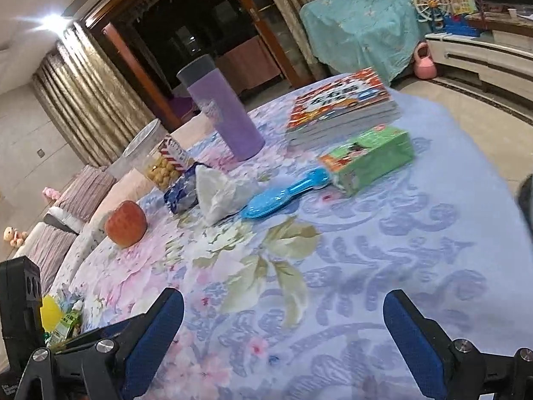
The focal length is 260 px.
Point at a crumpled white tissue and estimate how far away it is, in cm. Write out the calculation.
Pixel: (218, 193)
Edges: (215, 224), (228, 176)
Size in pixels = √((228 - 215)² + (224 - 176)²) = 50 px
Real size ≈ 6.3 cm
Depth = focal length × real size / size in pixels = 260 × 6.3 / 50 = 32.8 cm
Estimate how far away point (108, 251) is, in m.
0.51
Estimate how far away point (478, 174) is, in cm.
16.9
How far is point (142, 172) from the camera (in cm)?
44.4
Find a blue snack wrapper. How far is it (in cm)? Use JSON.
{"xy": [182, 191], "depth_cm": 39.6}
